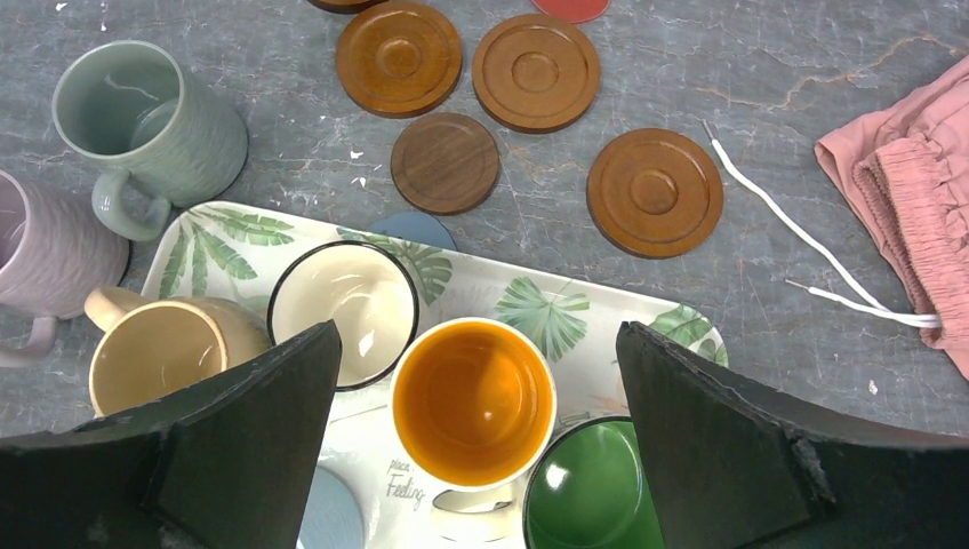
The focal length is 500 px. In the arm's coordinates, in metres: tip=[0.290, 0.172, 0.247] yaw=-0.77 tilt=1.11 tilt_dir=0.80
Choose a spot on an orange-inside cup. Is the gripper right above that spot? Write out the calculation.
Orange-inside cup: at (472, 394)
Going straight down, the gripper lands at: (482, 366)
Error right in the image ≈ -0.007 m
Error up in the image ≈ -0.020 m
Image right, in the arm's axes = (cos(yaw), sin(yaw)) = (cos(-0.77), sin(-0.77)) = (0.718, -0.696)
Image up, in the arm's axes = (-sin(yaw), cos(yaw)) = (0.696, 0.718)
Move = error right × image right + error up × image up = -0.007 × (0.718, -0.696) + (-0.020) × (0.696, 0.718) = (-0.019, -0.009) m
New position = tip + move = (0.290, 0.172) + (-0.019, -0.009) = (0.271, 0.163) m
Distance to move = √((-0.019)² + (-0.009)²) = 0.021 m
Lined up (within 0.02 m)? 0.021 ≥ 0.02, so no
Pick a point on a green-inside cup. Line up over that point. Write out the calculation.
Green-inside cup: at (590, 511)
Going straight down, the gripper lands at: (482, 366)
Error right in the image ≈ 0.076 m
Error up in the image ≈ -0.101 m
Image right, in the arm's axes = (cos(yaw), sin(yaw)) = (cos(-0.77), sin(-0.77)) = (0.718, -0.696)
Image up, in the arm's axes = (-sin(yaw), cos(yaw)) = (0.696, 0.718)
Move = error right × image right + error up × image up = 0.076 × (0.718, -0.696) + (-0.101) × (0.696, 0.718) = (-0.016, -0.125) m
New position = tip + move = (0.290, 0.172) + (-0.016, -0.125) = (0.274, 0.047) m
Distance to move = √((-0.016)² + (-0.125)²) = 0.126 m
Lined up already (within 0.02 m)? 0.126 ≥ 0.02, so no
